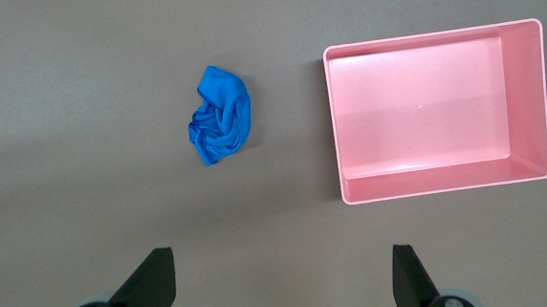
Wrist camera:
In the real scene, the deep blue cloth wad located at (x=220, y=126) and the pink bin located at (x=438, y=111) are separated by 37.3 cm, point to point.
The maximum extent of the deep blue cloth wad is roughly 16.3 cm.
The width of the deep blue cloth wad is 9.8 cm.
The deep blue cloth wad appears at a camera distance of 61.6 cm.
